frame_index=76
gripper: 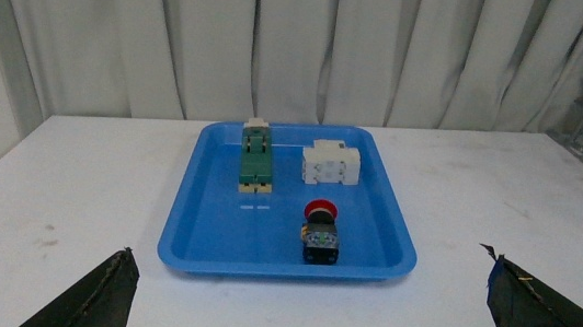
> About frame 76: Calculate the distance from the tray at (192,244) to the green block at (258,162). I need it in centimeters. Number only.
15.2
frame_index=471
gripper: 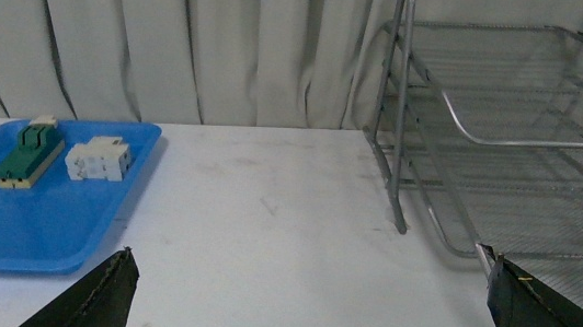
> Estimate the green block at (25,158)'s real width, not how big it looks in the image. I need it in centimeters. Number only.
5.3
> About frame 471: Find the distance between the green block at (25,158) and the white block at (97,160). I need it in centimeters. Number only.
10.4
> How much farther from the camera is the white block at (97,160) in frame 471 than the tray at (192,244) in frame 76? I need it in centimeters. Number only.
8.7
